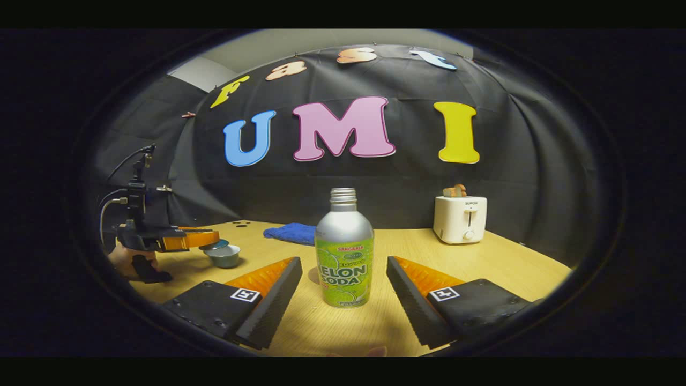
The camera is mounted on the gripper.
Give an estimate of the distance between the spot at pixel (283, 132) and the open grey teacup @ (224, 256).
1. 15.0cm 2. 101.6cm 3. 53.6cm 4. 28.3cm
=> 3
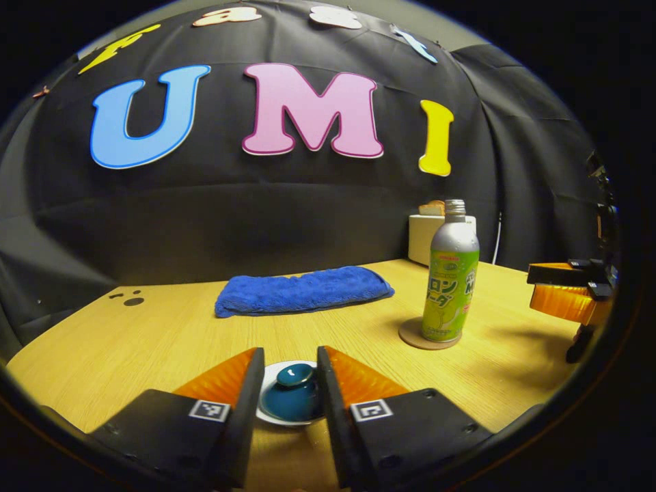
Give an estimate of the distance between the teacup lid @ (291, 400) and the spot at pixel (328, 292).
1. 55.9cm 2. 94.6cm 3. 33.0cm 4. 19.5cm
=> 3
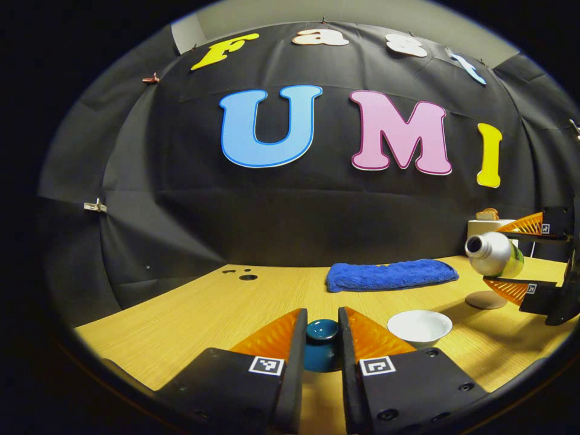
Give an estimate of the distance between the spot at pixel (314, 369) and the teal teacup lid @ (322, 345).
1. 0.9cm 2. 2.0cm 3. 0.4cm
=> 2
